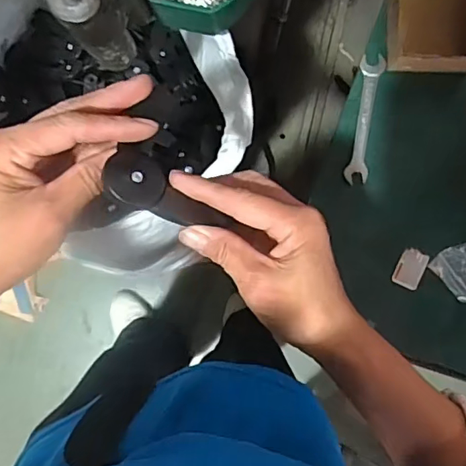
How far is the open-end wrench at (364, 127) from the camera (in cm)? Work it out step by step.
Edges: (380, 54), (361, 180)
Real span parallel to the image plane ≈ 13.6 cm
Span in pixels = √((380 − 361)² + (180 − 54)²) = 127 px
Focal length ≈ 510 px
Distance = focal length × real span ÷ span in pixels = 510 × 13.6 ÷ 127 = 54.6 cm
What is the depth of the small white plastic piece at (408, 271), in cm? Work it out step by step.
Edges: (419, 250), (402, 286)
Real span parallel to the image plane ≈ 4.3 cm
Span in pixels = √((419 − 402)² + (286 − 250)²) = 40 px
Distance = focal length × real span ÷ span in pixels = 510 × 4.3 ÷ 40 = 54.8 cm
